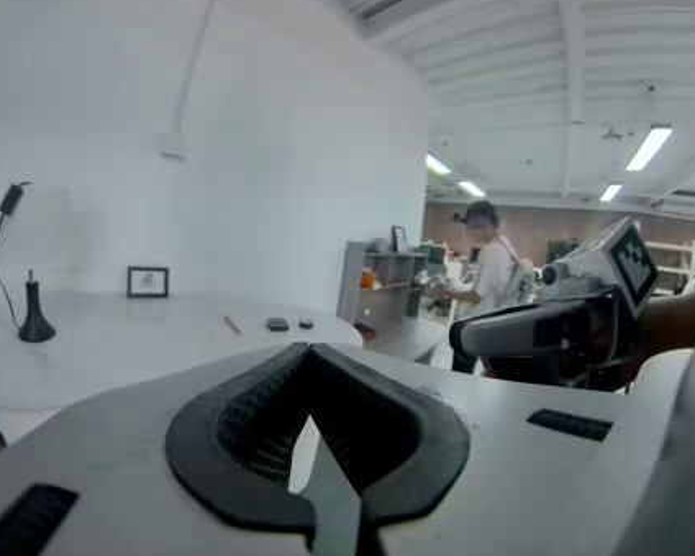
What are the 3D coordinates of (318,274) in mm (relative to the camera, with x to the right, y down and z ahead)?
(-157, -16, 1377)

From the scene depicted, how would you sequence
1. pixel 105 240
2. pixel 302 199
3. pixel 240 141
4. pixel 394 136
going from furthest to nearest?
pixel 394 136 > pixel 302 199 > pixel 240 141 > pixel 105 240

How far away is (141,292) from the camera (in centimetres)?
71.1

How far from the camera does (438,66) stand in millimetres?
1619

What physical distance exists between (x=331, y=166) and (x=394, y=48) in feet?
4.105

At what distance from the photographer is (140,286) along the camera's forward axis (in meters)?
0.704

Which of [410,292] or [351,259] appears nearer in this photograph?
[351,259]

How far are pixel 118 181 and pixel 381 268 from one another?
1504mm

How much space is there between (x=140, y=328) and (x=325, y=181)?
1.072 m

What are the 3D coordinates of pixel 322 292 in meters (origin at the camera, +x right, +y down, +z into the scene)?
(-0.143, 0.087, 1.429)

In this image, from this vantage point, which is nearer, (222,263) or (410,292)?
(222,263)

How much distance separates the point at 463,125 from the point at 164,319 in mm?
3414

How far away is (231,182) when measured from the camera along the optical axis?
0.877 metres

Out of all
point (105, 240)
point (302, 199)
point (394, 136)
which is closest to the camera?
point (105, 240)

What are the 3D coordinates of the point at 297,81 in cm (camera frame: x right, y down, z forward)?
(-21.5, -95.4, 94.7)

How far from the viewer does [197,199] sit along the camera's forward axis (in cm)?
79.3

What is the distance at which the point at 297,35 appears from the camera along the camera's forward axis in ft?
2.808

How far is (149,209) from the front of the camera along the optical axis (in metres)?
0.675

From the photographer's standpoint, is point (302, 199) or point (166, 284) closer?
point (166, 284)

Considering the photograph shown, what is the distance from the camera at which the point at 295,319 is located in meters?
0.916

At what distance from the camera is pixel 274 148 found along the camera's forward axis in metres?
0.973

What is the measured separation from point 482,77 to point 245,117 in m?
2.170

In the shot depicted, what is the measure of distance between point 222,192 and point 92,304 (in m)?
0.623
